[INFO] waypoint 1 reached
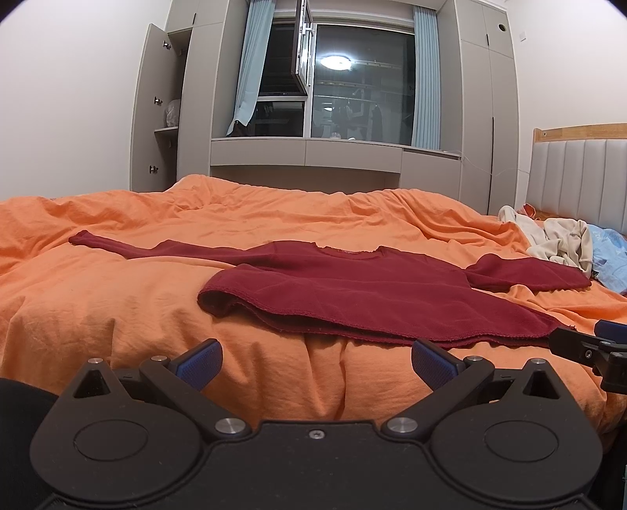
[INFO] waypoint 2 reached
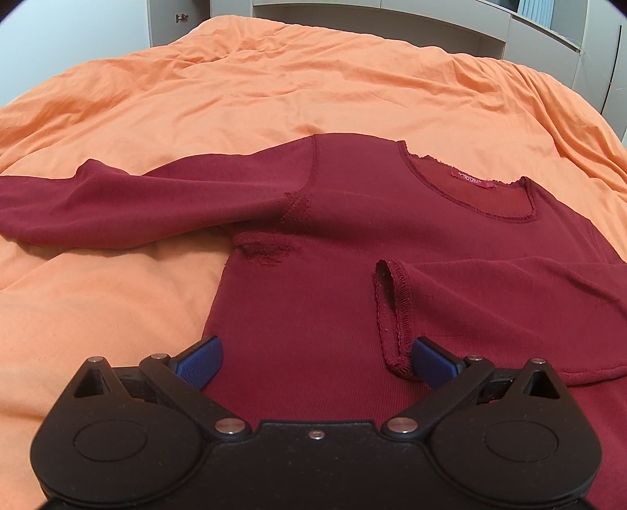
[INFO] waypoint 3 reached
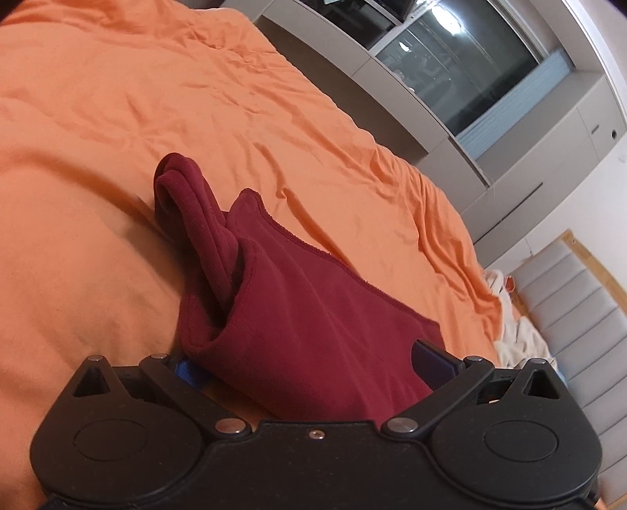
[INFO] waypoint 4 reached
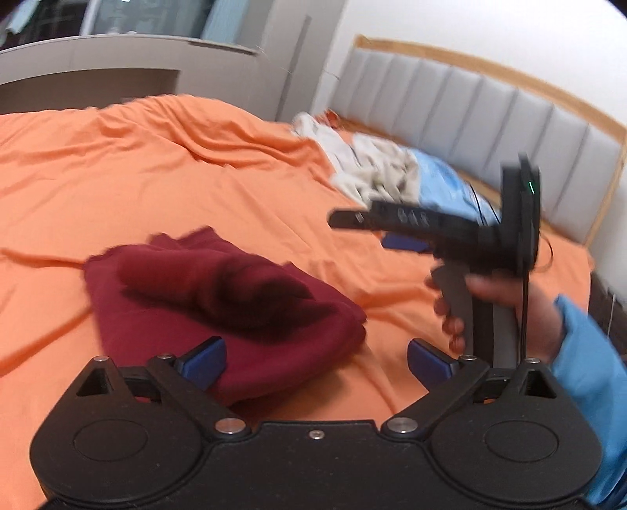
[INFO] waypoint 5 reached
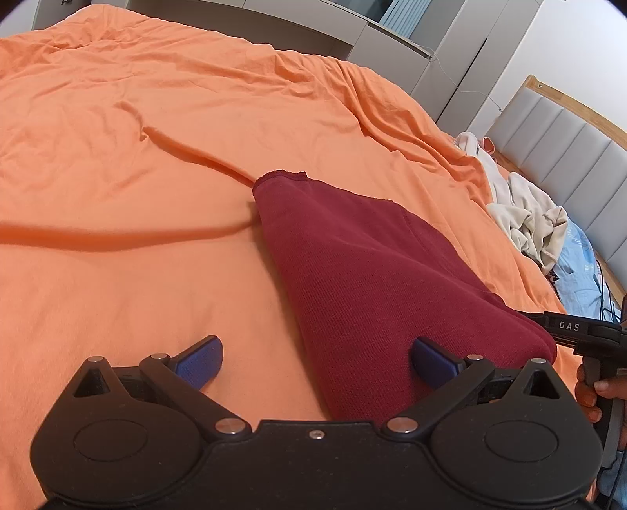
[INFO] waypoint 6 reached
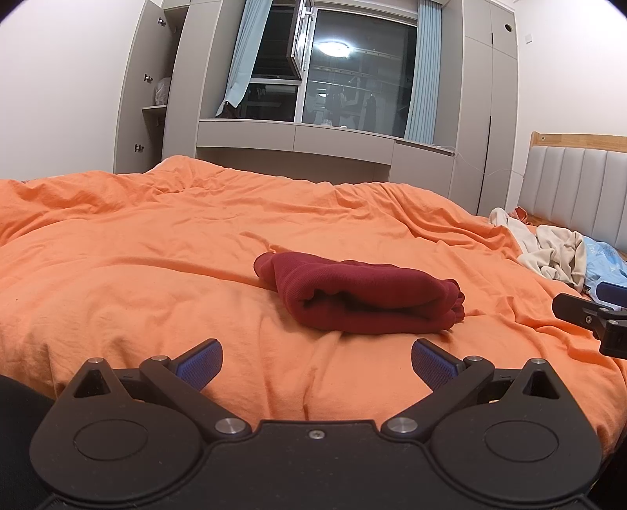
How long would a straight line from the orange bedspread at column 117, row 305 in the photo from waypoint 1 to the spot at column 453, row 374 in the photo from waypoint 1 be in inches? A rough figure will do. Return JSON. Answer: {"estimate_in": 9}
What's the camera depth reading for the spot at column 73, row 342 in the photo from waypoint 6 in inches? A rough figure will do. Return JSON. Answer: {"estimate_in": 6}
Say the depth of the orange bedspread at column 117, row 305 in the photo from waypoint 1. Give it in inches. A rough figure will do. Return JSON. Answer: {"estimate_in": 8}
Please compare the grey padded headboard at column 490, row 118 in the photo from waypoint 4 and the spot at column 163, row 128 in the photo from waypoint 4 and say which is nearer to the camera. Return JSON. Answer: {"estimate": "spot at column 163, row 128 in the photo from waypoint 4"}
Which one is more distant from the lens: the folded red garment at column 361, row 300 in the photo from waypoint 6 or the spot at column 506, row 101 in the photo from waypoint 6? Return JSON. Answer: {"estimate": "spot at column 506, row 101 in the photo from waypoint 6"}
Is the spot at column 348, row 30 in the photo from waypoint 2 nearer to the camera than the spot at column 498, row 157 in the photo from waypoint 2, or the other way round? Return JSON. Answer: {"estimate": "spot at column 498, row 157 in the photo from waypoint 2"}
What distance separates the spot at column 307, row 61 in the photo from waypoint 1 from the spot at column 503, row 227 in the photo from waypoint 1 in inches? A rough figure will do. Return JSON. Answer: {"estimate_in": 94}
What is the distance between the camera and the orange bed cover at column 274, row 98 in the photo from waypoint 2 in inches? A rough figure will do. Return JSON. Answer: {"estimate_in": 18}
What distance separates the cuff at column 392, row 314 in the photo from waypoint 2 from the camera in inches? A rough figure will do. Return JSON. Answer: {"estimate_in": 7}
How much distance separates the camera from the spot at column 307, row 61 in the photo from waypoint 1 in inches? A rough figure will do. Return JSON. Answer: {"estimate_in": 89}
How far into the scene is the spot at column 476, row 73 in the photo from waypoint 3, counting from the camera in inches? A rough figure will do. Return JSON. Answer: {"estimate_in": 77}
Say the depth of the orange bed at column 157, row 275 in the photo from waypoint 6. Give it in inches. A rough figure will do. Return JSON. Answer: {"estimate_in": 10}
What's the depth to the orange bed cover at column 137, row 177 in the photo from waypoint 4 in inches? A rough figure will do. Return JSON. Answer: {"estimate_in": 20}
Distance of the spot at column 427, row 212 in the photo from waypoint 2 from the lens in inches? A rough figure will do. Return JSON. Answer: {"estimate_in": 9}
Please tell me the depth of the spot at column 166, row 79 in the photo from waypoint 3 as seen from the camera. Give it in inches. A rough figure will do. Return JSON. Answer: {"estimate_in": 15}
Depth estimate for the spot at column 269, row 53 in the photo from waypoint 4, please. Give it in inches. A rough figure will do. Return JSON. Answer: {"estimate_in": 59}
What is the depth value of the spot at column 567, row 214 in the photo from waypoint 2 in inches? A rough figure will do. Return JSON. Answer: {"estimate_in": 10}
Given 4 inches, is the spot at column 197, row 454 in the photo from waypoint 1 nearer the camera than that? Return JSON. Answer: {"estimate": true}
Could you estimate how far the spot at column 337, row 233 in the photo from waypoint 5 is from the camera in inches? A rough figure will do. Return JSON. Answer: {"estimate_in": 8}
